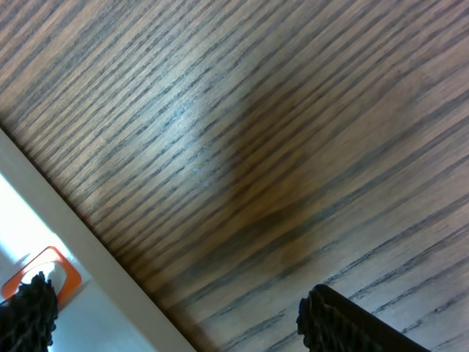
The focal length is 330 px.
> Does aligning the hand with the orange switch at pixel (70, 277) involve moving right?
No.
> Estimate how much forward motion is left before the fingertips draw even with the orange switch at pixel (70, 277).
1.0 cm.
